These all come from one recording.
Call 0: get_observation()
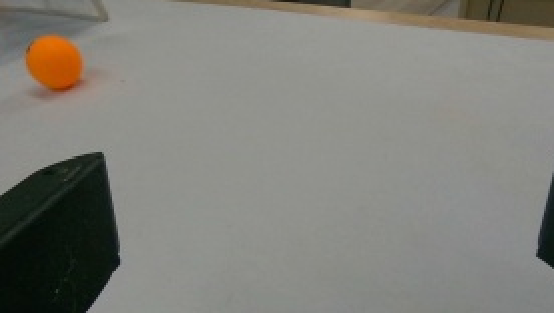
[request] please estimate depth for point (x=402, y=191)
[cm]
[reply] Approximately 21.4 cm
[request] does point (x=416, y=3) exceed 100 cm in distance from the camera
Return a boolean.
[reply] True
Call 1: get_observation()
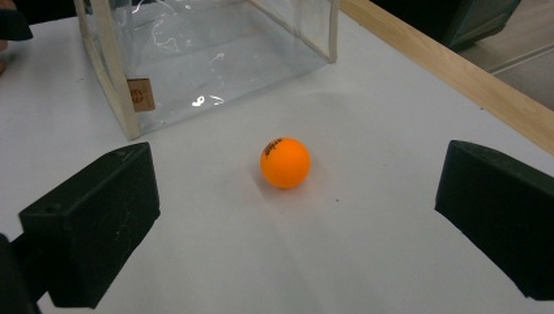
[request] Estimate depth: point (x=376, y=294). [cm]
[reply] Approximately 18.7 cm
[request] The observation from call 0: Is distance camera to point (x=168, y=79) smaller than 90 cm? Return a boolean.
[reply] True
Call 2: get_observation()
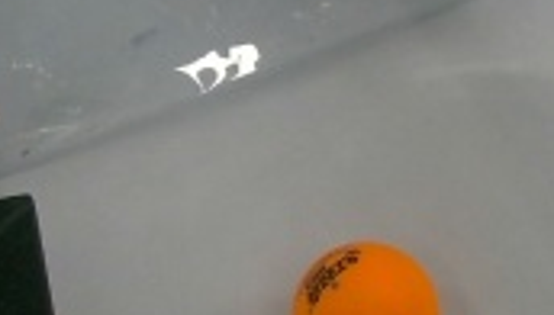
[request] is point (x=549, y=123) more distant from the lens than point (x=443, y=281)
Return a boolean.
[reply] True
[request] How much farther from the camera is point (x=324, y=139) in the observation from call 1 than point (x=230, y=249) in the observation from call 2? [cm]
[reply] 4.7 cm
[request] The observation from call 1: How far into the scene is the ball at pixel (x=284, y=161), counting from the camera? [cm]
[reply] Approximately 21.3 cm
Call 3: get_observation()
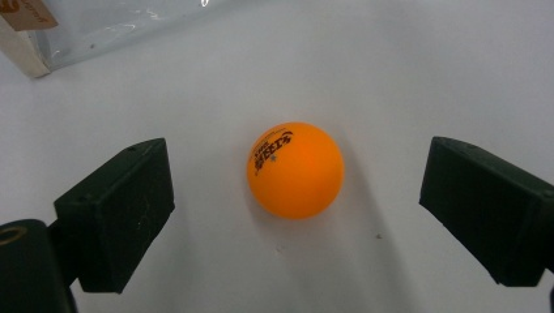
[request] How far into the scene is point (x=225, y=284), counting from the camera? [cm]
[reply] Approximately 12.7 cm
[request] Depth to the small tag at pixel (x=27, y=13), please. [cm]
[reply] Approximately 12.3 cm
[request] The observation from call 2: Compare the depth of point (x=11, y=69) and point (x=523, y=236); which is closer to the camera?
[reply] Point (x=523, y=236)
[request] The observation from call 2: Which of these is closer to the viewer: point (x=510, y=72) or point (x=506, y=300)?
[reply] Point (x=506, y=300)
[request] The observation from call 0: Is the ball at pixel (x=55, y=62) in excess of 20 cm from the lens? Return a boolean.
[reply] True
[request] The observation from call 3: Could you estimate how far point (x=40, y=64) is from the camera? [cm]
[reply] Approximately 14.5 cm
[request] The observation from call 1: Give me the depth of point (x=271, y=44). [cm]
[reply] Approximately 37.0 cm
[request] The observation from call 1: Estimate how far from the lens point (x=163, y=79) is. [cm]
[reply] Approximately 32.3 cm
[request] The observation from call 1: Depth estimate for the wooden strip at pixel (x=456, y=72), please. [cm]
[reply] Approximately 37.0 cm
